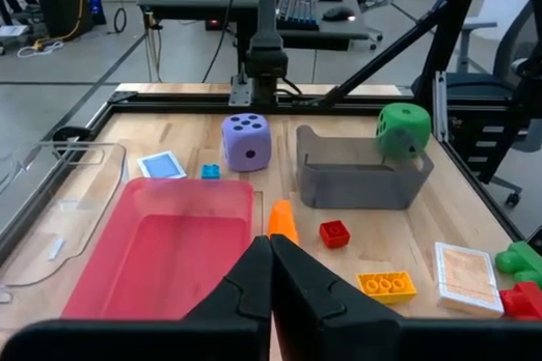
Question: Using clock directions with 12 straight ahead, is the green die located at <403, 129> nearer 9 o'clock or 3 o'clock for someone behind the camera facing the same way?
Answer: 3 o'clock

Question: Turning the image 90 degrees counterclockwise, in which half would the grey tray located at <360, 177> land, top or bottom?
Answer: top

Question: To get the green die located at <403, 129> more centred, should the arm rotate the camera a bit right?
Answer: yes

